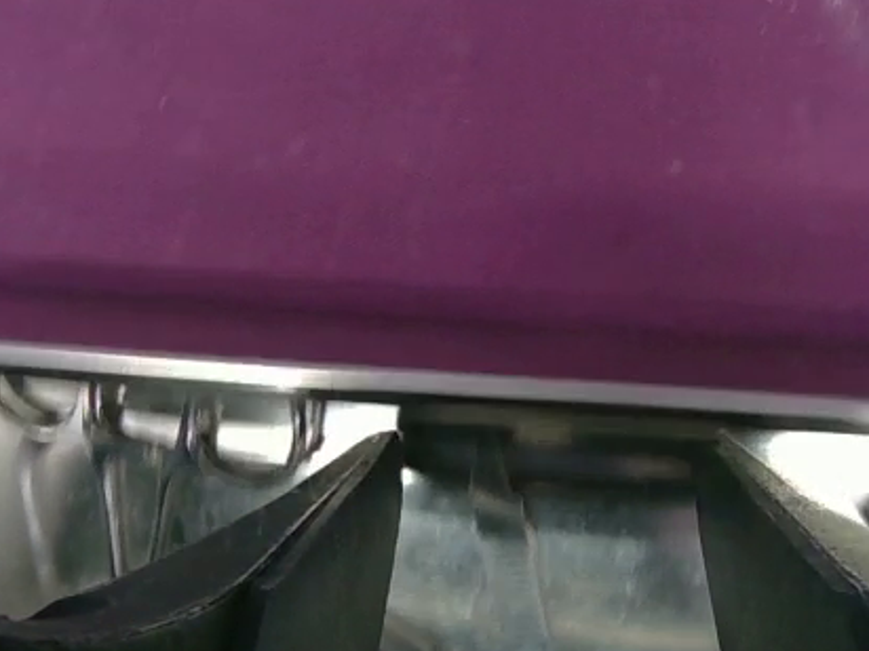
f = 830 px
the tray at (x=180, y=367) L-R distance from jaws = 6.4 centimetres to the left
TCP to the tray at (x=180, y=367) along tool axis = 0.8 centimetres
